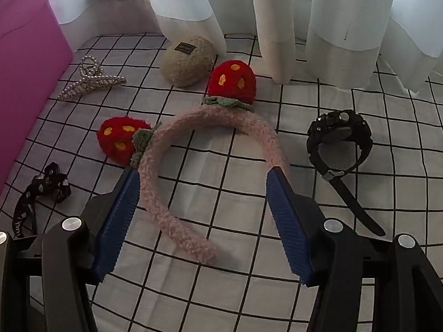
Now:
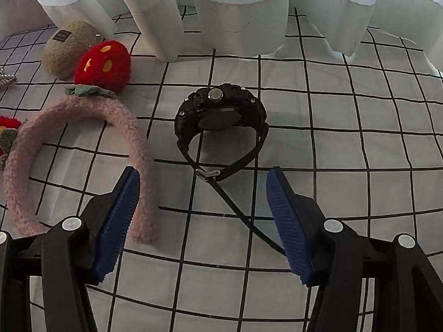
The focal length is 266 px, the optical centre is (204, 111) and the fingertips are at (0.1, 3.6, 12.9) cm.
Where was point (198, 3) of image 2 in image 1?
[312, 40]
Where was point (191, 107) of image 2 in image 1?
[324, 124]
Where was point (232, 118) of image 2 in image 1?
[344, 134]
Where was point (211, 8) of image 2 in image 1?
[326, 47]
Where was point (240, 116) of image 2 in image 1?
[350, 133]
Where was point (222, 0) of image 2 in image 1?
[340, 45]
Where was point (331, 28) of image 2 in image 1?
[405, 71]
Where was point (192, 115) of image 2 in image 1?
[324, 131]
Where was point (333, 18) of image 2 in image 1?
[408, 64]
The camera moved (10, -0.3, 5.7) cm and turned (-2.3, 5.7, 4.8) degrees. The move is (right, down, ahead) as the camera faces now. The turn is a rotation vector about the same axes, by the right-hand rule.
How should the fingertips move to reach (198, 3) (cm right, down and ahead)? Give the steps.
Same point in image 1: (312, 40)
Lens distortion: too large to triangulate
Depth by eye: about 23.4 cm
Right of the camera: about -0.6 cm
Down from the camera: about -10.1 cm
From the fingertips = (right, down, depth) - fingertips = (-0.6, -10.1, 23.4) - (0.1, 3.6, 12.9) = (-0.7, -13.7, 10.5) cm
Between the fingers? no
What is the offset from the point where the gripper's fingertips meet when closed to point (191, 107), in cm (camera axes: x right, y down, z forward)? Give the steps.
Same point in image 1: (324, 124)
Lens distortion: too large to triangulate
Depth by eye: about 18.6 cm
Right of the camera = (x - centre x) * depth / focal length = (191 - 204) * 18.6 / 266 = -0.9 cm
Down from the camera = (y - centre y) * depth / focal length = (107 - 111) * 18.6 / 266 = -0.3 cm
From the fingertips = (right, down, depth) - fingertips = (-0.9, -0.3, 18.6) - (0.1, 3.6, 12.9) = (-1.0, -3.9, 5.7) cm
Between the fingers? no
